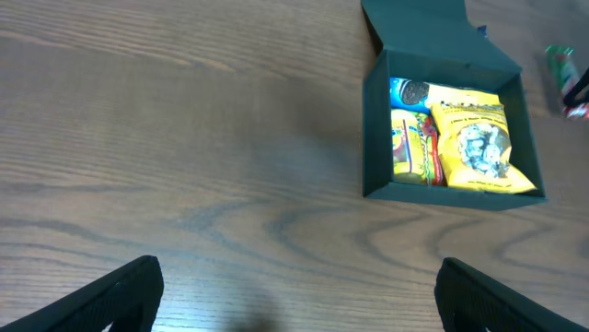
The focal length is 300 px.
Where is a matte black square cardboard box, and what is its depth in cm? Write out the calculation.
Pixel: (436, 51)
Edge pixels: (363, 105), (525, 104)
Size in pixels = √((525 - 363)² + (105 - 104)²) = 162 px
Real size ≈ 21.4 cm
Distance = focal length · real size / size in pixels = 300 · 21.4 / 162 = 39.6 cm
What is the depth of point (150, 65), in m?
0.415
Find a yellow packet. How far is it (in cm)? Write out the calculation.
Pixel: (475, 144)
Edge pixels: (439, 154), (510, 143)
Size in pixels = √((510 - 439)² + (154 - 143)²) = 72 px
Real size ≈ 8.9 cm
Distance = focal length · real size / size in pixels = 300 · 8.9 / 72 = 37.1 cm
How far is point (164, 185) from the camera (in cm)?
36.6
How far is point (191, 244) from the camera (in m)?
0.350
